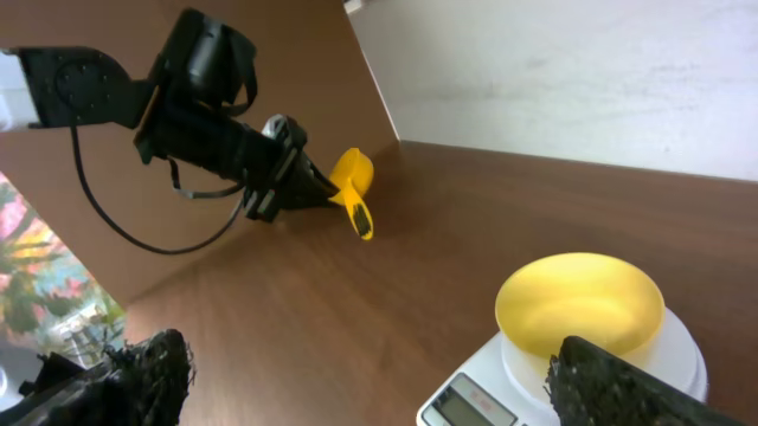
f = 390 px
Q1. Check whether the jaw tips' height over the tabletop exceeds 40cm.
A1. No.

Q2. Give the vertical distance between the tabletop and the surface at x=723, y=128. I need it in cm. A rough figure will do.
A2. 7

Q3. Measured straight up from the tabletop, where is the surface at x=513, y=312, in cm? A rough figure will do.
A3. 7

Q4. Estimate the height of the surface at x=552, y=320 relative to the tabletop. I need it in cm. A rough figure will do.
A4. 4

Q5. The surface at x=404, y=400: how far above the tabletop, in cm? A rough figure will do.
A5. 0

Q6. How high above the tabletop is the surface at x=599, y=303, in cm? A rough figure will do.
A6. 5

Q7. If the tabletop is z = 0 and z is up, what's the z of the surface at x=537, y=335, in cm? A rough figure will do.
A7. 4

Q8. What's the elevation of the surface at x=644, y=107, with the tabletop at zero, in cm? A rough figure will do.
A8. 9

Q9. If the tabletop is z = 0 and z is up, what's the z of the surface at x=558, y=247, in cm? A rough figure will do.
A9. 0

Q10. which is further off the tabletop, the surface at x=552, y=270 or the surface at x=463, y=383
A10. surface at x=552, y=270

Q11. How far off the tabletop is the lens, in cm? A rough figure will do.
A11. 33

